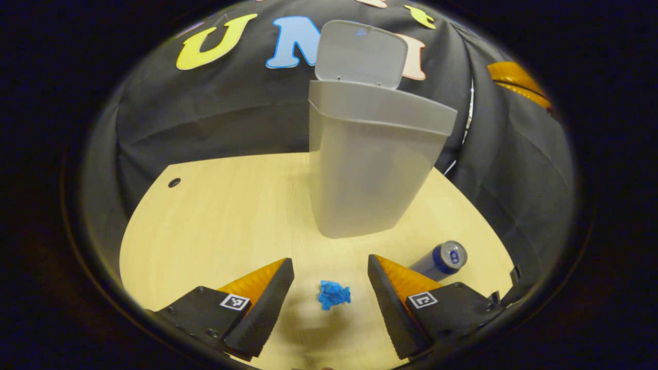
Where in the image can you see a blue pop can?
(440, 259)

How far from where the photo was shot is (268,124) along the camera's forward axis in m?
0.829

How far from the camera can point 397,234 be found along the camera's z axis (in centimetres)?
39.9

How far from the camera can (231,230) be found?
367 millimetres

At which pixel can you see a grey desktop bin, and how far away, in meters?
(366, 164), 0.237 meters

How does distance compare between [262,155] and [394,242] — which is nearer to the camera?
[394,242]

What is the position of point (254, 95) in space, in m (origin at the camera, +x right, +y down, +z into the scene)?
(-0.397, -0.568, 0.696)

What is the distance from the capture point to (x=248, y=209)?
44.8 cm

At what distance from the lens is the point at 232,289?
0.263 ft

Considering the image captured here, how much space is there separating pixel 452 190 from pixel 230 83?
1282mm

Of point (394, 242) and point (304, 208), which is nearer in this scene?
point (394, 242)

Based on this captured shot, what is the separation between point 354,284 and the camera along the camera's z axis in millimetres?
275

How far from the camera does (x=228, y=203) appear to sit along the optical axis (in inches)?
18.09

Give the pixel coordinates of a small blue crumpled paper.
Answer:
(333, 295)

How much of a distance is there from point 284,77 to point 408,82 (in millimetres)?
720

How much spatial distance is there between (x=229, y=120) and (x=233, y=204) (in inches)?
25.18

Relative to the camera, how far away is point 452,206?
0.508 metres

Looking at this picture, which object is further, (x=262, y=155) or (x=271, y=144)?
(x=271, y=144)

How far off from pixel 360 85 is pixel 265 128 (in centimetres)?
83.3

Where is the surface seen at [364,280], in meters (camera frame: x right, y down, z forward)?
(0.074, 0.215, 0.285)

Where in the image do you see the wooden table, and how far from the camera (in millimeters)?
(216, 216), 404 millimeters
